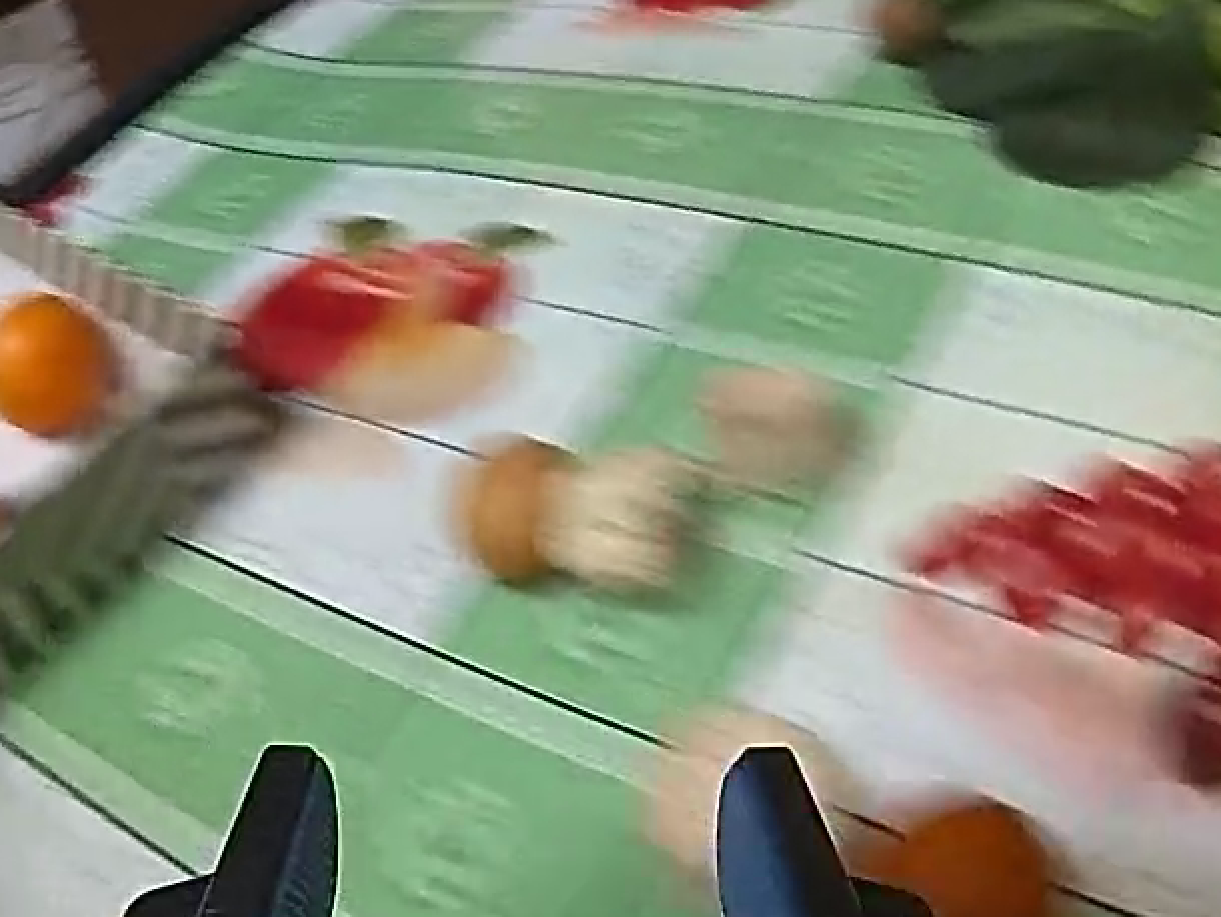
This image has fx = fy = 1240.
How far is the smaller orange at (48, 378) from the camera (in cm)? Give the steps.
Actual size ~ 3.5 cm
Edge pixels: (48, 295), (48, 437)
Size in the image = 437 - 295 = 142 px
Depth = focal length * actual size / size in the image = 1240 * 3.5 / 142 = 30.6 cm
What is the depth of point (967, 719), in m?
0.193
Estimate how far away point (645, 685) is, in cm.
21.5
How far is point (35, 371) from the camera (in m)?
0.283
